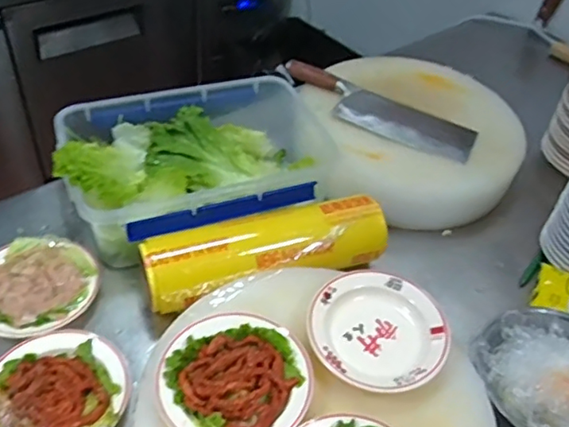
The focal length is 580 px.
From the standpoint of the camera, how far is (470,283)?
0.851m

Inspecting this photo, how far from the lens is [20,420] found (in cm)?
60.2

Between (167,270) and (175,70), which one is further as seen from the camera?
(175,70)

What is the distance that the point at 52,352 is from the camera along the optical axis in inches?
26.31

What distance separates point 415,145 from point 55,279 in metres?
0.591

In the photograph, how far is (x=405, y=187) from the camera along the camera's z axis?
0.939 m

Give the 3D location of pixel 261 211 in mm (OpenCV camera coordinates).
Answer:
(-32, -3, 780)

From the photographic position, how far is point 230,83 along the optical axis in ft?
3.079

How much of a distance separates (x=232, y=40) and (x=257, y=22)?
101mm

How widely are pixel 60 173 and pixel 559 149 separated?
87.7 cm

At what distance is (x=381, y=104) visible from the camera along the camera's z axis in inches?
39.52

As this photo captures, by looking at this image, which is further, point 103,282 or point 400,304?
point 103,282

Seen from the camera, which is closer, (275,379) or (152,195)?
(275,379)

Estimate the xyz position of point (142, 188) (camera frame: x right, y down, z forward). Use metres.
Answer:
(-0.191, -0.034, 0.780)

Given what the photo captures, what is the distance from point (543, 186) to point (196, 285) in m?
0.775

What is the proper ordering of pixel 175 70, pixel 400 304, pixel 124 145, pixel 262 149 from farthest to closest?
pixel 175 70
pixel 262 149
pixel 124 145
pixel 400 304

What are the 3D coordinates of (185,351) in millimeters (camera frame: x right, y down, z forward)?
(-104, 145, 603)

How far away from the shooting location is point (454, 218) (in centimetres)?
95.1

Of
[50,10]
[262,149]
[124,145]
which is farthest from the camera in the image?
[50,10]

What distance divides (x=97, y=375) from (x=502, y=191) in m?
0.692

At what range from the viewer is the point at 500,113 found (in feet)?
3.515

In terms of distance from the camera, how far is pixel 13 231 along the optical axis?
0.828m

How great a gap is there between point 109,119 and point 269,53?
4.215 feet
